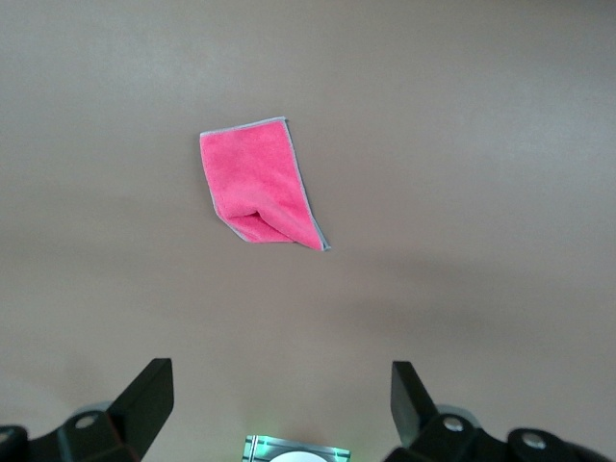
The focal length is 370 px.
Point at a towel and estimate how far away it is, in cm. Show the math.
Location: (260, 199)
Endpoints: (237, 126), (276, 241)
Size in pixels = √((276 − 237)² + (241 − 126)²) = 121 px
Actual size ≈ 18.5 cm
Distance from the camera = focal length × actual size ÷ size in pixels = 370 × 18.5 ÷ 121 = 56.6 cm
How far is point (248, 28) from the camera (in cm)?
52.6
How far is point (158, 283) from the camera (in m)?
0.610
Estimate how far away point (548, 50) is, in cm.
53.5
